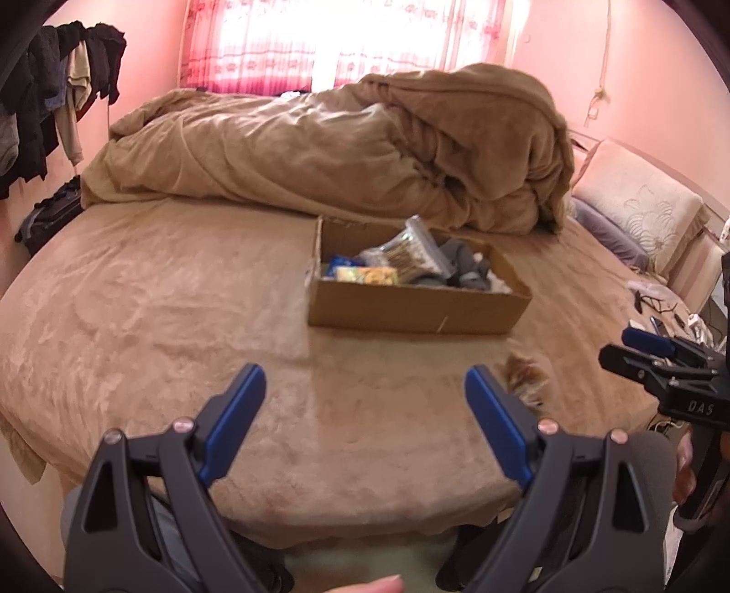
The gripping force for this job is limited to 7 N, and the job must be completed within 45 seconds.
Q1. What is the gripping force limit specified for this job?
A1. The gripping force limit is 7 N.

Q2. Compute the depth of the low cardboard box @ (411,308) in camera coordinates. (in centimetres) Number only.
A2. 27.7

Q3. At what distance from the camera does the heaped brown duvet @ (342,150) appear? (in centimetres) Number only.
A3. 43.5

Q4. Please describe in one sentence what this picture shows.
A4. The picture shows a bedroom with pink walls, where an open cardboard box of assorted items rests on a bed with brown bedding, seen beyond the jaws of a gripper.

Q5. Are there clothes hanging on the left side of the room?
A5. Yes, there are.

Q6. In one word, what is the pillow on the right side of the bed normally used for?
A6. Sleeping

